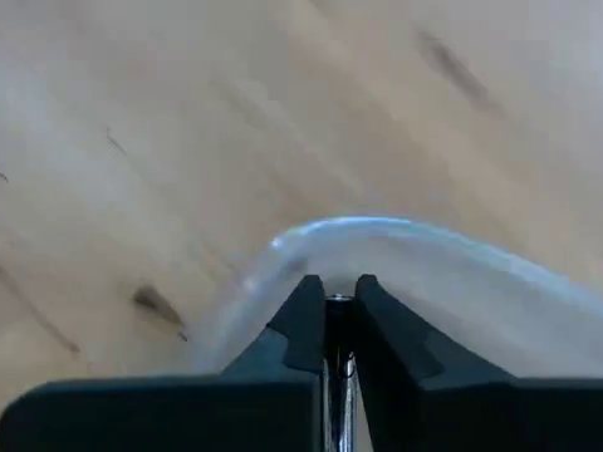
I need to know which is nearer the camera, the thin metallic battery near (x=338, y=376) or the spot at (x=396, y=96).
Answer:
The nearer one is the thin metallic battery near (x=338, y=376).
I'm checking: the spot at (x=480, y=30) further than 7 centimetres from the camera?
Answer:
Yes
